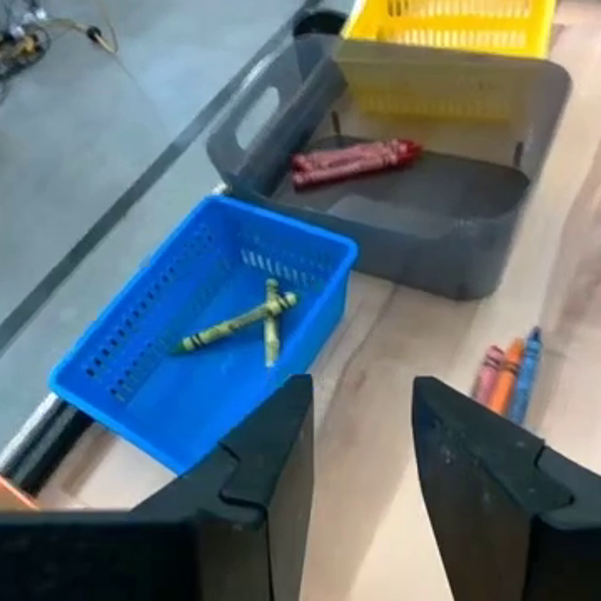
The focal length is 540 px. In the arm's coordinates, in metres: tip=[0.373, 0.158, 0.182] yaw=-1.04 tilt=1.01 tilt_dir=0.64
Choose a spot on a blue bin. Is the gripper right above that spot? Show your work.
Blue bin: pixel (171, 399)
Spot straight below the gripper: (407, 581)
Gap right in the image ≈ -0.132 m
Gap up in the image ≈ 0.104 m
Image right, in the arm's axes = (cos(yaw), sin(yaw)) = (cos(-1.04), sin(-1.04)) = (0.506, -0.862)
Image up, in the arm's axes = (-sin(yaw), cos(yaw)) = (0.862, 0.506)
Move = gap right * image right + gap up * image up = -0.132 * (0.506, -0.862) + 0.104 * (0.862, 0.506) = (0.023, 0.166) m
Target = tip + move = (0.373, 0.158) + (0.023, 0.166) = (0.396, 0.324) m
Length of the move = sqrt(0.023^2 + 0.166^2) = 0.168 m
Lined up (within 0.02 m)? 0.168 >= 0.02, so no
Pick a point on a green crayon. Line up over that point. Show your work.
Green crayon: pixel (271, 308)
Spot straight below the gripper: (407, 581)
Gap right in the image ≈ -0.067 m
Gap up in the image ≈ 0.153 m
Image right, in the arm's axes = (cos(yaw), sin(yaw)) = (cos(-1.04), sin(-1.04)) = (0.506, -0.862)
Image up, in the arm's axes = (-sin(yaw), cos(yaw)) = (0.862, 0.506)
Move = gap right * image right + gap up * image up = -0.067 * (0.506, -0.862) + 0.153 * (0.862, 0.506) = (0.098, 0.135) m
Target = tip + move = (0.373, 0.158) + (0.098, 0.135) = (0.471, 0.293) m
Length of the move = sqrt(0.098^2 + 0.135^2) = 0.167 m
Lined up already (within 0.02 m)? 0.167 >= 0.02, so no
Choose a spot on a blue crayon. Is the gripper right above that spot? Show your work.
Blue crayon: pixel (531, 356)
Spot straight below the gripper: (407, 581)
Gap right in the image ≈ 0.081 m
Gap up in the image ≈ 0.108 m
Image right, in the arm's axes = (cos(yaw), sin(yaw)) = (cos(-1.04), sin(-1.04)) = (0.506, -0.862)
Image up, in the arm's axes = (-sin(yaw), cos(yaw)) = (0.862, 0.506)
Move = gap right * image right + gap up * image up = 0.081 * (0.506, -0.862) + 0.108 * (0.862, 0.506) = (0.134, -0.015) m
Target = tip + move = (0.373, 0.158) + (0.134, -0.015) = (0.507, 0.143) m
Length of the move = sqrt(0.134^2 + (-0.015)^2) = 0.135 m
Lined up (within 0.02 m)? 0.135 >= 0.02, so no
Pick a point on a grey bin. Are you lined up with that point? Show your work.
Grey bin: pixel (431, 214)
Spot straight below the gripper: (407, 581)
Gap right in the image ≈ 0.041 m
Gap up in the image ≈ 0.228 m
Image right, in the arm's axes = (cos(yaw), sin(yaw)) = (cos(-1.04), sin(-1.04)) = (0.506, -0.862)
Image up, in the arm's axes = (-sin(yaw), cos(yaw)) = (0.862, 0.506)
Move = gap right * image right + gap up * image up = 0.041 * (0.506, -0.862) + 0.228 * (0.862, 0.506) = (0.217, 0.080) m
Target = tip + move = (0.373, 0.158) + (0.217, 0.080) = (0.590, 0.238) m
Length of the move = sqrt(0.217^2 + 0.080^2) = 0.231 m
Lined up (within 0.02 m)? 0.231 >= 0.02, so no
